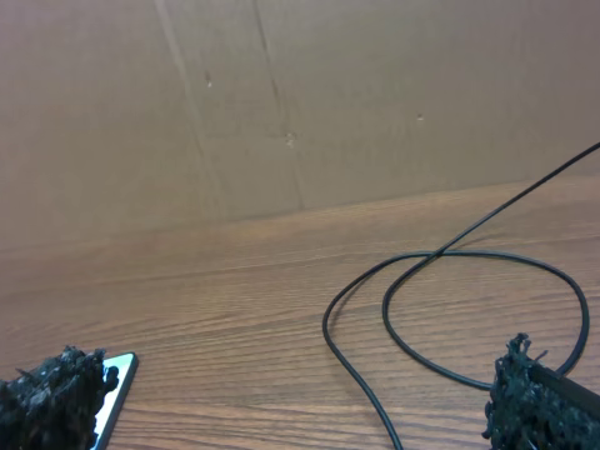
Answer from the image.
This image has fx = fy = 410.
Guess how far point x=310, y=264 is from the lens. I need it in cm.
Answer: Depth: 50.7 cm.
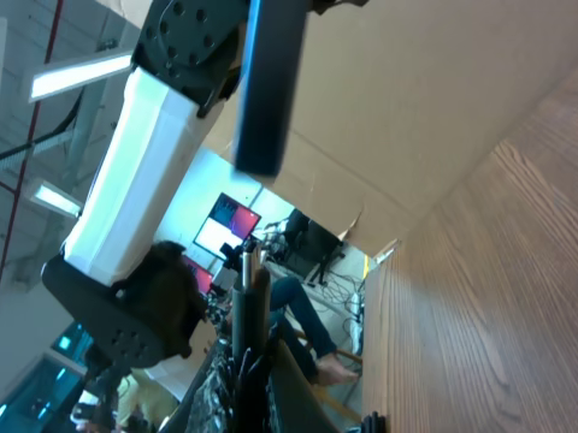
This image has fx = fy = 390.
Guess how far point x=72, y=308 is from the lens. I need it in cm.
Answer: Depth: 32.1 cm.
